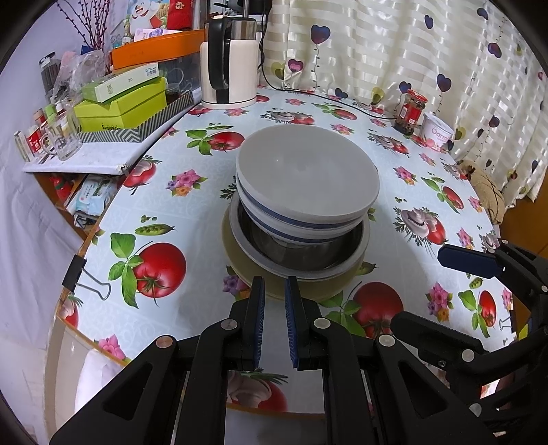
- How far does the red-lidded jar located at (409, 111) lie from the point of view of this shot (centimetres)?
- The red-lidded jar located at (409, 111) has a depth from the camera of 42.1 centimetres.
- depth from camera for the steel-lined bowl located at (298, 255)
Measure in centimetres.
- The camera sees the steel-lined bowl located at (298, 255) at a depth of 17.2 centimetres.
- Next, the distance between the steel-lined bowl located at (298, 255) and the kettle located at (229, 65). Measure in centimetres.
- A straight line from the steel-lined bowl located at (298, 255) to the kettle located at (229, 65) would be 43.1 centimetres long.
- Is the kettle located at (229, 65) in excess of 80 centimetres from the lens? (yes/no)
- No
- Next: the surface at (270, 53) or the surface at (114, 320), which is closer to the camera?
- Between the surface at (114, 320) and the surface at (270, 53), the nearer to the camera turns out to be the surface at (114, 320).
